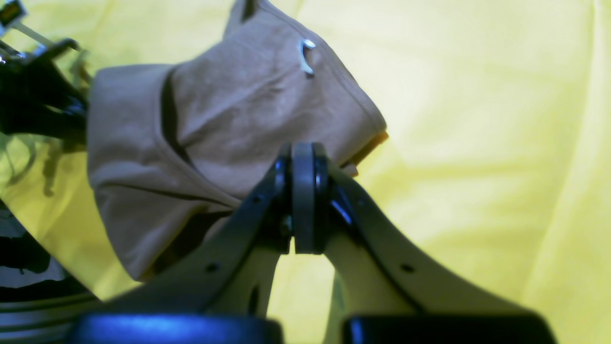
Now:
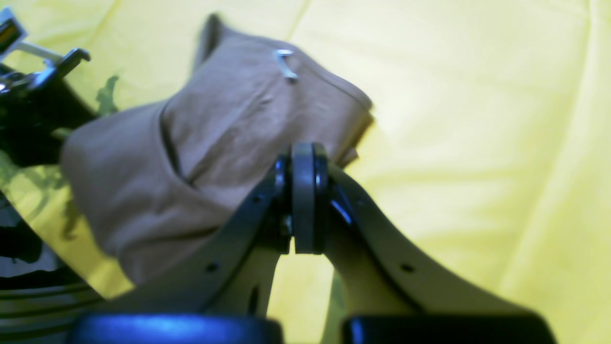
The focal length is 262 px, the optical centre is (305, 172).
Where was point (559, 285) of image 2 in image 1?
[579, 283]
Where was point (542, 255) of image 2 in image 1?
[560, 252]
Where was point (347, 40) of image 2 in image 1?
[350, 36]
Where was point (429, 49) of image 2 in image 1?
[434, 42]
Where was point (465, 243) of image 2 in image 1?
[479, 241]
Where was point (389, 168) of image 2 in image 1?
[397, 166]
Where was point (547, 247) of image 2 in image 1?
[565, 243]
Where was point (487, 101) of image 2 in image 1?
[496, 93]
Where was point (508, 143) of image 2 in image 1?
[520, 136]
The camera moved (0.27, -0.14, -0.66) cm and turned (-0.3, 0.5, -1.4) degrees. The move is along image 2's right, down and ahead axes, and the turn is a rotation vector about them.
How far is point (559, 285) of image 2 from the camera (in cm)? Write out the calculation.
Match in image 1: (579, 283)
Lens distortion: too large to triangulate
Estimated depth ≈ 18.6 cm
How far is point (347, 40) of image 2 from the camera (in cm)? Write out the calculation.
Match in image 1: (350, 36)
Lens distortion: small
With the camera's turn undone = (350, 36) rotated by (0.3, -0.5, 1.4) degrees = (351, 36)
Parallax in x = 351 − 347 = 4 px, too small to triangulate
Estimated depth ≈ 26.6 cm
